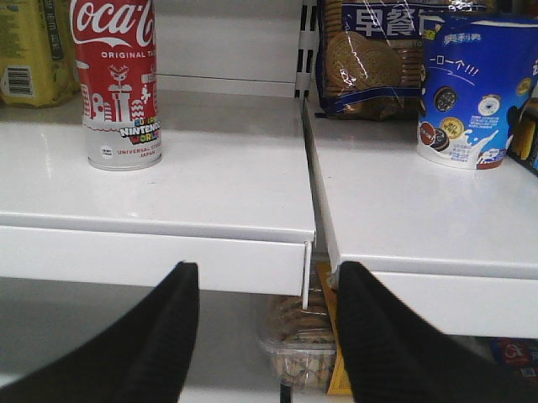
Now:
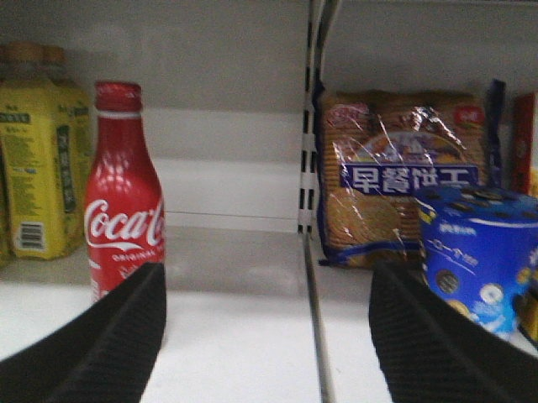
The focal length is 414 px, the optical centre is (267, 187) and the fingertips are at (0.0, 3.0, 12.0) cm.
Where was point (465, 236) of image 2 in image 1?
[469, 43]
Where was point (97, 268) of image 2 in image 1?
[85, 68]
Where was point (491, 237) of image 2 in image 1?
[496, 40]
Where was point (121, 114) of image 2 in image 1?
out of view
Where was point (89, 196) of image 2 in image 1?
out of view
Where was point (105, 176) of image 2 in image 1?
out of view
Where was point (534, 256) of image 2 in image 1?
[537, 65]
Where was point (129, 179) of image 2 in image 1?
out of view
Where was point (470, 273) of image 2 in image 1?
[470, 85]
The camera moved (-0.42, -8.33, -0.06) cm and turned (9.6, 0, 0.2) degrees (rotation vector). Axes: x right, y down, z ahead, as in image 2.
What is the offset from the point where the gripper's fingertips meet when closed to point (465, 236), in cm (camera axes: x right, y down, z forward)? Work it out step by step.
Match in image 1: (469, 43)
Lens distortion: small
With the camera's turn undone = (469, 43) rotated by (-9.6, 0, -0.2) degrees = (460, 116)
Disparity in y = 116 - 236 = -120 px
Pixels from centre = 116 - 187 = -71 px
Depth = (focal length * move down - pixels from centre * move ahead) / disparity = (414 * (-8.33) - (-71) * (-0.06)) / (-120) = (-3448.62 - 4.26) / (-120) = -3452.88 / (-120) = 28.8 cm
Right of the camera = (x - centre x) * depth / focal length = (465 - 267) * 28.8 / 414 = 13.8 cm
Down from the camera = (y - centre y) * depth / focal length = (236 - 187) * 28.8 / 414 = 3.4 cm
Offset = (right, down, depth) - fingertips = (13.8, 3.4, 28.8) - (0.0, 3.0, 12.0) = (13.8, 0.4, 16.8) cm
Between the fingers? no
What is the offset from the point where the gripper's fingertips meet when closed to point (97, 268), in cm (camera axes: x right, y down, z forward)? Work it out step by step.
Match in image 1: (85, 68)
Lens distortion: small
With the camera's turn undone = (85, 68) rotated by (-9.6, 0, -0.2) degrees = (91, 141)
Disparity in y = 141 - 268 = -127 px
Pixels from centre = 141 - 187 = -46 px
Depth = (focal length * move down - pixels from centre * move ahead) / disparity = (414 * (-8.33) - (-46) * (-0.06)) / (-127) = (-3448.62 - 2.76) / (-127) = -3451.38 / (-127) = 27.2 cm
Right of the camera = (x - centre x) * depth / focal length = (97 - 267) * 27.2 / 414 = -11.2 cm
Down from the camera = (y - centre y) * depth / focal length = (268 - 187) * 27.2 / 414 = 5.3 cm
Offset = (right, down, depth) - fingertips = (-11.2, 5.3, 27.2) - (0.0, 3.0, 12.0) = (-11.2, 2.3, 15.2) cm
Between the fingers? no
